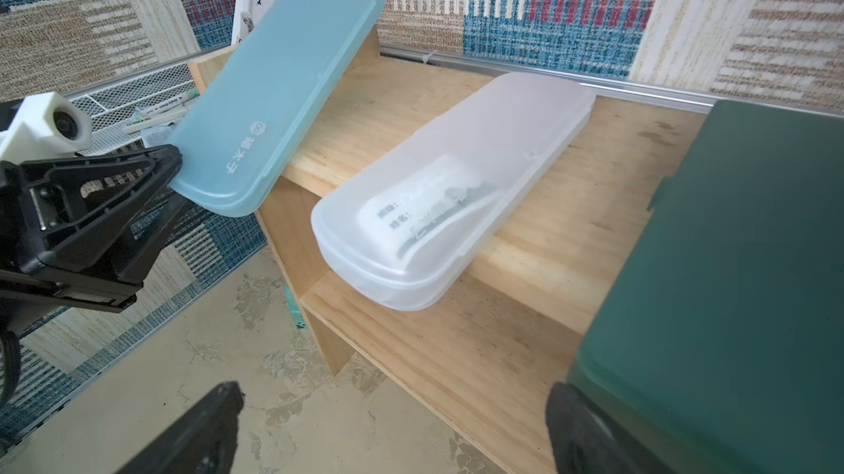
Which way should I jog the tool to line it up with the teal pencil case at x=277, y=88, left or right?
Left.
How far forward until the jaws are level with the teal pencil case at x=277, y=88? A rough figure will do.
18 cm.
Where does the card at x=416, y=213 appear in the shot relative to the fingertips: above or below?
Above.
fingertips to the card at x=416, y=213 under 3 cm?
No.
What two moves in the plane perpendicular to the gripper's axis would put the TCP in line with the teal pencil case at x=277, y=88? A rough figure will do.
Left 8 cm, up 6 cm.
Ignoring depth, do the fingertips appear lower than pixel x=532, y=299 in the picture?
Yes.
